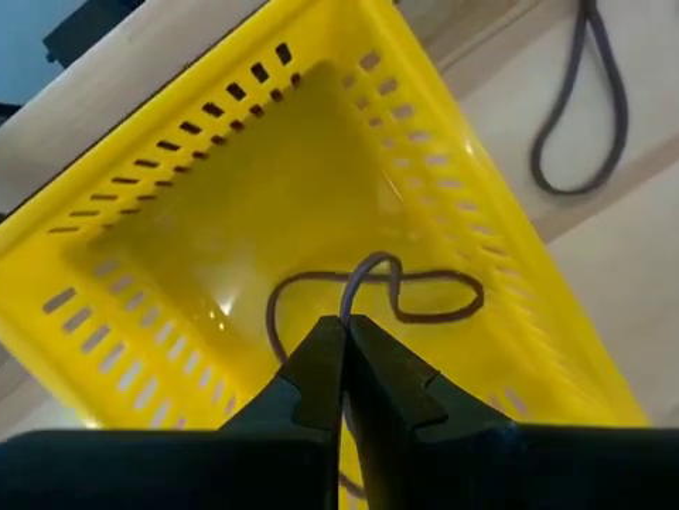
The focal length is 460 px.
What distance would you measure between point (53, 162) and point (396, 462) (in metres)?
0.143

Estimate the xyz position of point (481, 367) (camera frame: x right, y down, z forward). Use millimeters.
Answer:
(52, 42, 173)

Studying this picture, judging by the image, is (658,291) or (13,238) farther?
(658,291)

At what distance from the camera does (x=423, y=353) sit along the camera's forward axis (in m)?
0.171

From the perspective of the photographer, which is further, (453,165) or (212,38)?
(212,38)

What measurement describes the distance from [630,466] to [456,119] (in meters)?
0.077

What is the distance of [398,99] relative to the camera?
4.36 inches

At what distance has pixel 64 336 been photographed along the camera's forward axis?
0.371 feet

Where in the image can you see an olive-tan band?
[372,301]

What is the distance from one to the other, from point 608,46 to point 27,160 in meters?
0.190

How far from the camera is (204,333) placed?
16.2cm

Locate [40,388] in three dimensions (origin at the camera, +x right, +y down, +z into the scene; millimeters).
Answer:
(-115, 52, 167)

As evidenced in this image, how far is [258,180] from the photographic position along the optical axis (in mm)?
150

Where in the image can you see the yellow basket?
[132, 213]

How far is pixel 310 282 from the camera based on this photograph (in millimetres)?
161

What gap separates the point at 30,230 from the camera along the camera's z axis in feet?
0.330

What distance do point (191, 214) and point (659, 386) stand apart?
0.613 feet

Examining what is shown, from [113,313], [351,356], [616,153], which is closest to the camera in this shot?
[351,356]

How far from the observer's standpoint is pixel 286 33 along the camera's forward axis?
0.097m
